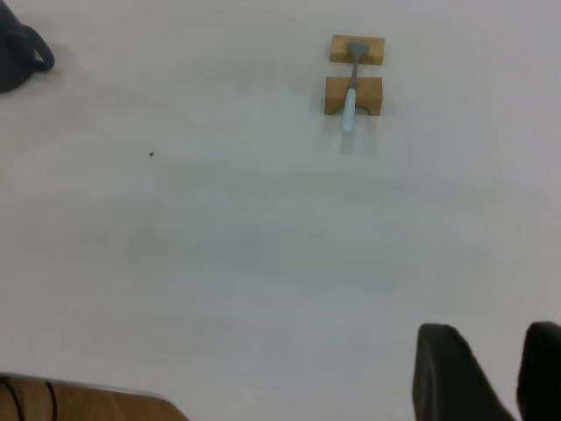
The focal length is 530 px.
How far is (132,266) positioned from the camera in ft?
1.655

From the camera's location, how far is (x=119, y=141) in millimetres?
577

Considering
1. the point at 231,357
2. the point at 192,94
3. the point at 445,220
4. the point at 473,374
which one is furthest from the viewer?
the point at 192,94

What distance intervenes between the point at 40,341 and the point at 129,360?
3.23 inches

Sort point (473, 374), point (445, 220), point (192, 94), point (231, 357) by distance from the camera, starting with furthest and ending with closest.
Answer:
point (192, 94) > point (445, 220) > point (231, 357) > point (473, 374)

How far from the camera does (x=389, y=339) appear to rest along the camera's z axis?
1.517 feet

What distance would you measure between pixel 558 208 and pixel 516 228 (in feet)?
0.162

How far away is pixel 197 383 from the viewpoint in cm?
45.0

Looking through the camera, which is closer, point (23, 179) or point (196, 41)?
point (23, 179)

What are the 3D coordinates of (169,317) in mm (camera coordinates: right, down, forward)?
(-95, 91, 479)

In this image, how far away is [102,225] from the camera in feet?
1.729

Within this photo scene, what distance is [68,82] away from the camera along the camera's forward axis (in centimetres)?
62.0

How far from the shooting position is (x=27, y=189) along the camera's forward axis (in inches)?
21.68

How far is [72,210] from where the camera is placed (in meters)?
0.537

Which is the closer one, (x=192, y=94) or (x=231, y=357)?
(x=231, y=357)

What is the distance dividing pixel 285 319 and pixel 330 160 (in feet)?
0.584

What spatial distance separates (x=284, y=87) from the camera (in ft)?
1.994

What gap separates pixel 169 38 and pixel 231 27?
0.251 feet

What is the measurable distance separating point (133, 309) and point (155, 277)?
0.034m

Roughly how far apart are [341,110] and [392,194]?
0.382 feet

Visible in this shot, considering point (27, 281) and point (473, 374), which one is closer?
point (473, 374)

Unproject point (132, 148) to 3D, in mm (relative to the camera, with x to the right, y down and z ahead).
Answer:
(-153, -72, 572)

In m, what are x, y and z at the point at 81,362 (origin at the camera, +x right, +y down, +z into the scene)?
(-0.167, 0.127, 0.462)
